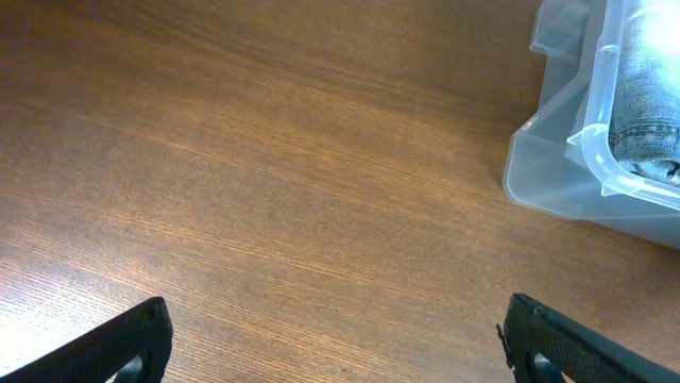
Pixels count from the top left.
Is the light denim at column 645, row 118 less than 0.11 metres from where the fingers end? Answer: No
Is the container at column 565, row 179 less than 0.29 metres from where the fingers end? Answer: Yes
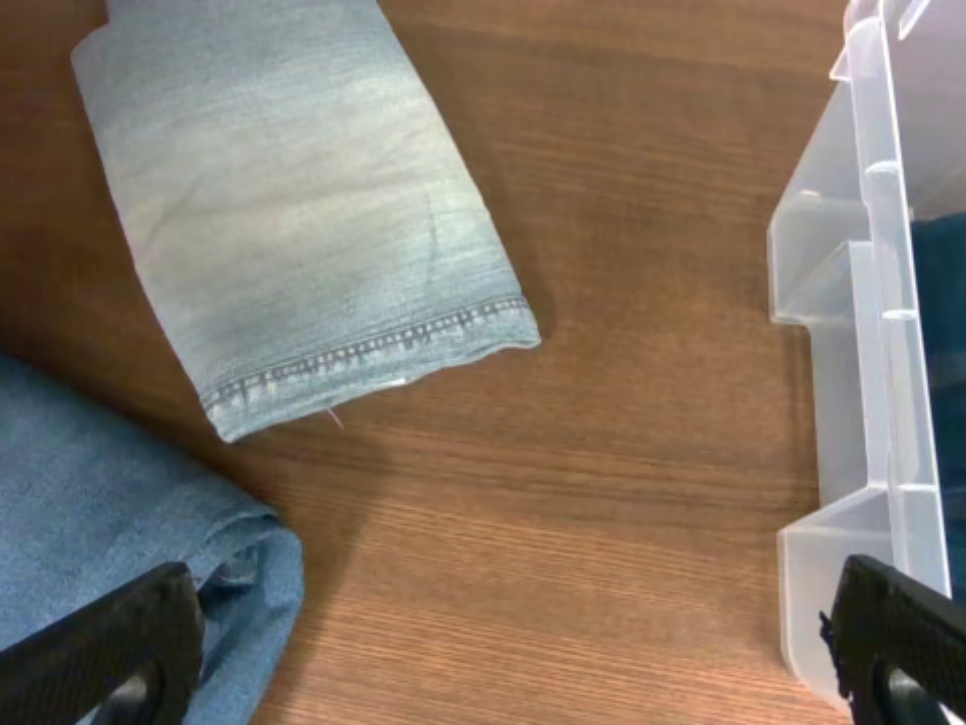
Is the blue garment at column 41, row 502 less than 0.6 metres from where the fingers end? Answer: Yes
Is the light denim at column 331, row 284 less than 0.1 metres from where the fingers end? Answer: No
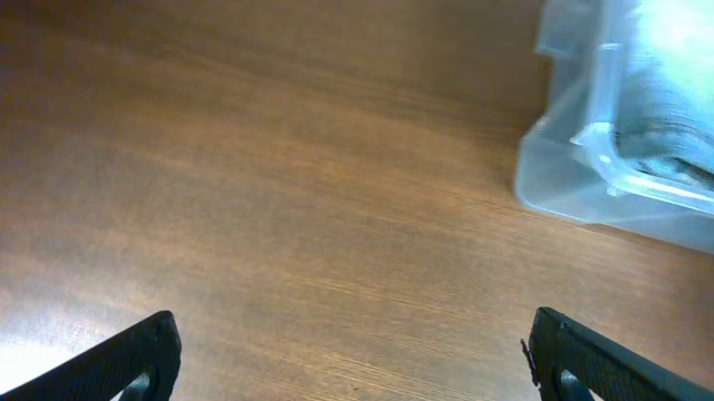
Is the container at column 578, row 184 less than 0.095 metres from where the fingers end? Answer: No
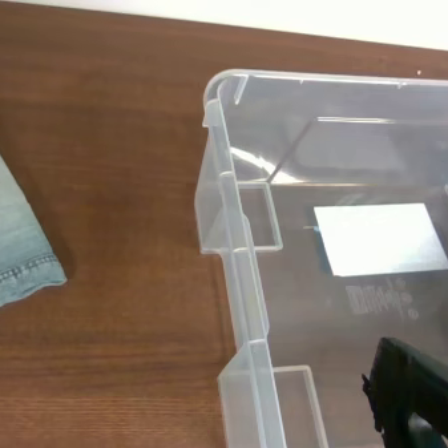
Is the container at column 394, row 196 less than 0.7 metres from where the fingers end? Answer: Yes
